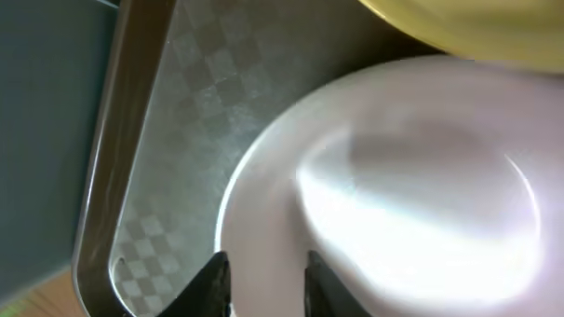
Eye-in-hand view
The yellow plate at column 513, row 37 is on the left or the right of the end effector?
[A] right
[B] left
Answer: A
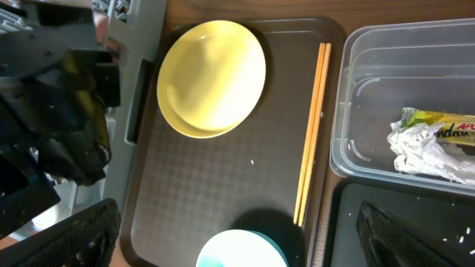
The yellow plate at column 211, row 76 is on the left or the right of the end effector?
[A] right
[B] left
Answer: B
